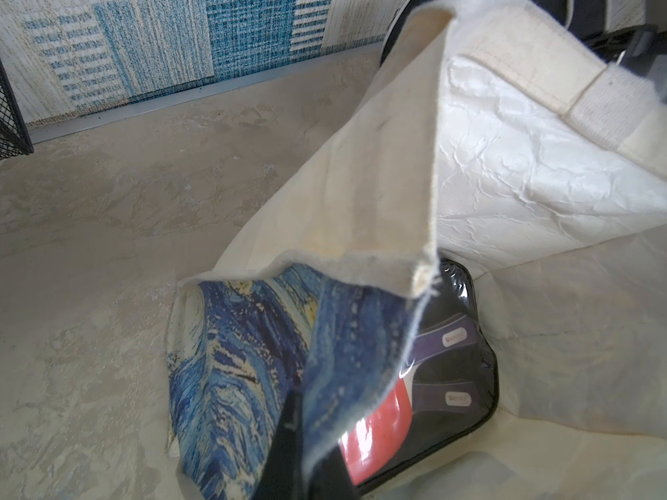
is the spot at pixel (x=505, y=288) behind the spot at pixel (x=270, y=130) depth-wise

No.

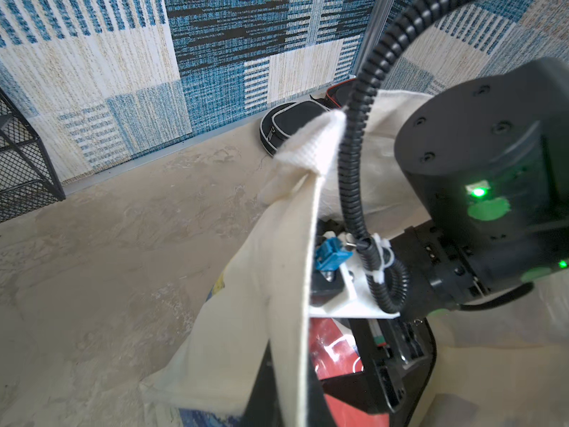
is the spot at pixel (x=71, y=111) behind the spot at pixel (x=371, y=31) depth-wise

No.

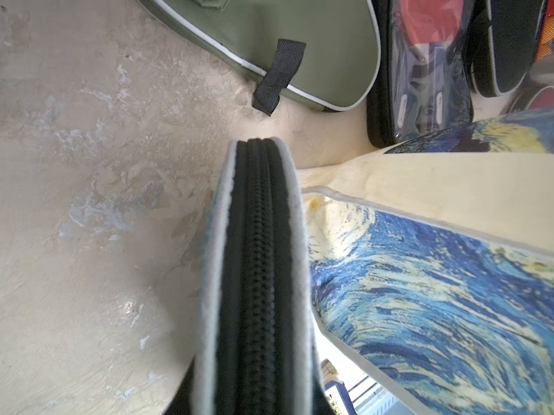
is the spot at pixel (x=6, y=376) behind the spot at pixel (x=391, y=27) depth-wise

No.

